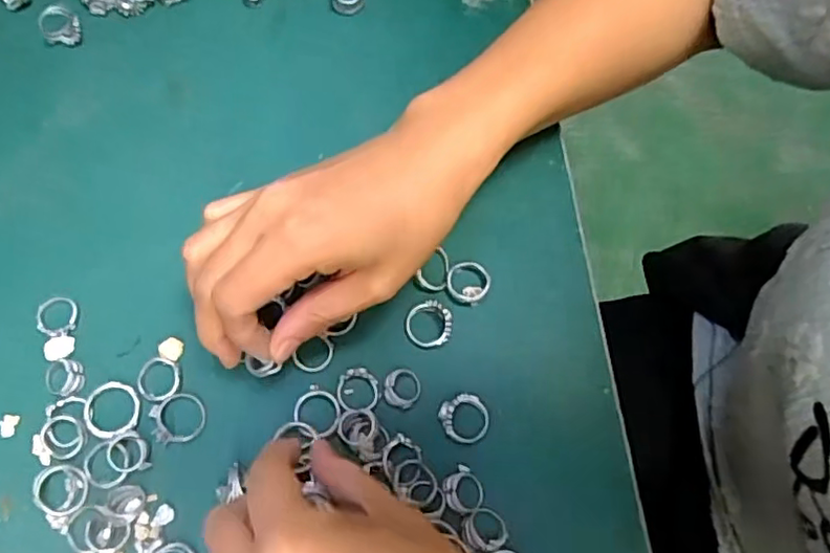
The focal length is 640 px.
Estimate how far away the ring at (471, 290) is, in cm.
31.2
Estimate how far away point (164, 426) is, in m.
0.291
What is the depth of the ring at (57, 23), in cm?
36.5
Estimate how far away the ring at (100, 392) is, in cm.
29.5
